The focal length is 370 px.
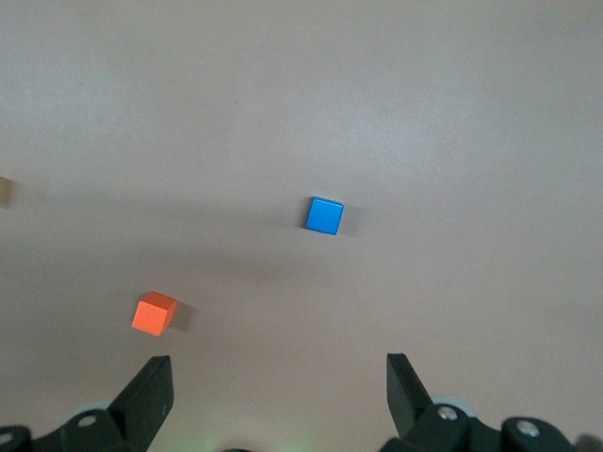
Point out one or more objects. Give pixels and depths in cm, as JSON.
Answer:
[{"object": "orange-red cube", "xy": [154, 314], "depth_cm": 60.6}]

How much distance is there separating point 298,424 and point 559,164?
653 millimetres

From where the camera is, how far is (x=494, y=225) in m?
0.618

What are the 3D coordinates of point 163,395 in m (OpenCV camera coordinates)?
(-0.055, 0.066, 0.141)

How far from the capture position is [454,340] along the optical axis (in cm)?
65.3

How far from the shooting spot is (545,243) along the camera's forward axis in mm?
620

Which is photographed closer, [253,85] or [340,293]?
[253,85]

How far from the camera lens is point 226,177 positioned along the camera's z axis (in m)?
0.616

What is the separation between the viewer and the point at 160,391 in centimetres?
13.9

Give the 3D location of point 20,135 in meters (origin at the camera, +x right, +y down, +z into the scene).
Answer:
(-0.480, -0.157, 0.612)

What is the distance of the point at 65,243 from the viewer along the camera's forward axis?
25.29 inches

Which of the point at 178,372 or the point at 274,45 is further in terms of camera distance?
the point at 178,372

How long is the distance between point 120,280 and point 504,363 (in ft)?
2.337

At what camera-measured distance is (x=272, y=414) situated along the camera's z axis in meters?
0.688

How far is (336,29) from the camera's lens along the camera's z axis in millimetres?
572

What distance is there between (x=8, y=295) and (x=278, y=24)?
67.7 cm

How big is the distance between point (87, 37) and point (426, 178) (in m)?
0.599
